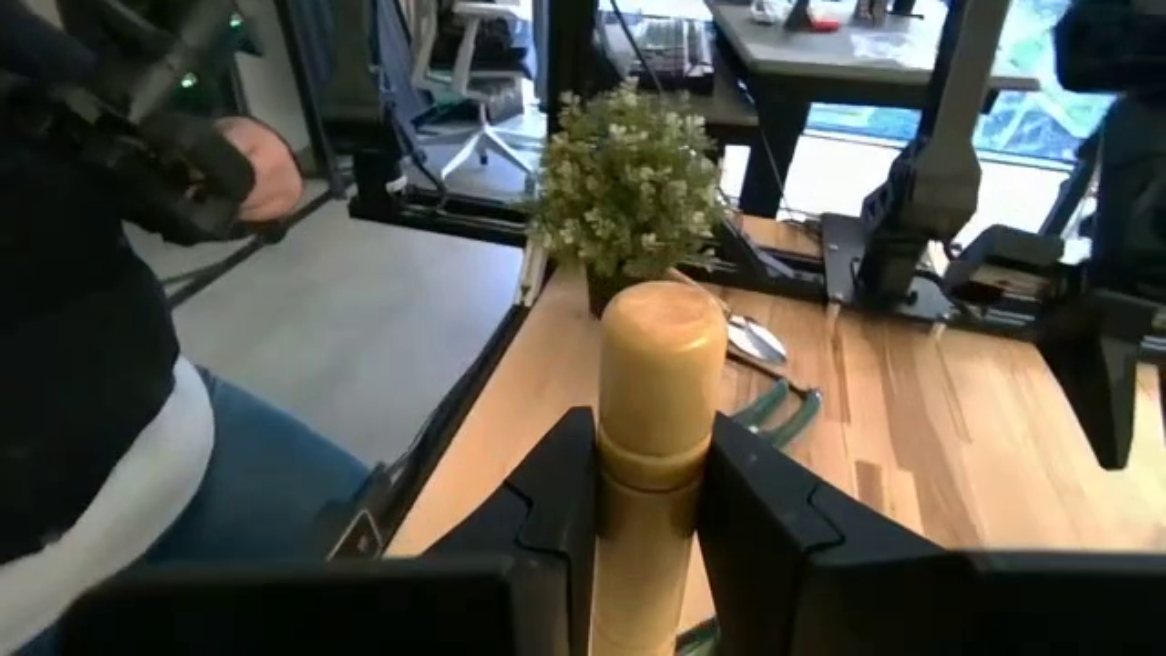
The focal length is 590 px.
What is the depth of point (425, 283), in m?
2.111
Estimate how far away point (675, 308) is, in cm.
8.0
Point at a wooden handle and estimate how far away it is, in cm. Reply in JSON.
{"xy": [662, 358], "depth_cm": 7.7}
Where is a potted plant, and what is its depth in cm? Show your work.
Pixel: (625, 208)
Endpoints: (531, 235), (706, 137)
Size in pixels = √((706 - 531)² + (235 - 137)²) = 201 px
Real size ≈ 17.0 cm
Depth = focal length × real size / size in pixels = 590 × 17.0 / 201 = 49.9 cm
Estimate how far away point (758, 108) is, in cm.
95.5
